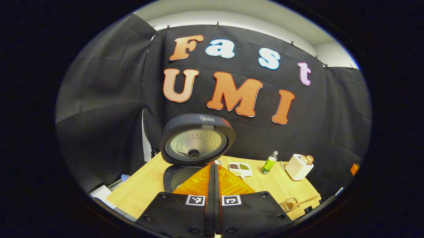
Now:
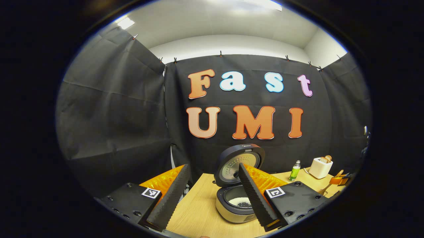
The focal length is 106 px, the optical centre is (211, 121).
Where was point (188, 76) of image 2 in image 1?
[175, 39]
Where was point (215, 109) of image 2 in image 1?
[193, 72]
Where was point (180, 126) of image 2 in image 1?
[156, 88]
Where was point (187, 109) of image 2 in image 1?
[165, 71]
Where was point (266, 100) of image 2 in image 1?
[254, 73]
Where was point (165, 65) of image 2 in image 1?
[157, 31]
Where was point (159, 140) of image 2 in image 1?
[130, 102]
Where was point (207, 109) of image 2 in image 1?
[185, 72]
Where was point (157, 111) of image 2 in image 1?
[134, 72]
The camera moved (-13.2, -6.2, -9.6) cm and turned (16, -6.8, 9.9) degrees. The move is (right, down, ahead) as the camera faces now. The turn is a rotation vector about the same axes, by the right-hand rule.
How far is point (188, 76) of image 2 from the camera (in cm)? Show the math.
Match in image 1: (175, 39)
Lens distortion: too large to triangulate
Depth ~ 102.5 cm
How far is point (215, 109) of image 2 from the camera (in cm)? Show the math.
Match in image 1: (193, 72)
Lens distortion: too large to triangulate
Depth ~ 94.5 cm
